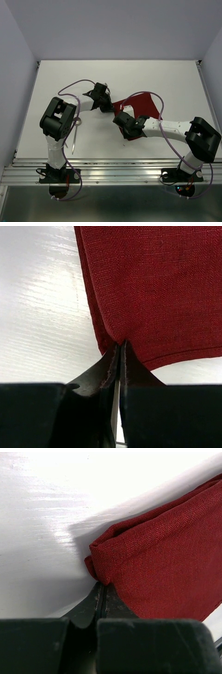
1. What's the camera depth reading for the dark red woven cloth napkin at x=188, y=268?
The dark red woven cloth napkin at x=188, y=268 sits about 15.4 centimeters away.
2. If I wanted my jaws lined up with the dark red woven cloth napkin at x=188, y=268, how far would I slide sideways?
About 4.8 centimeters right, I think.
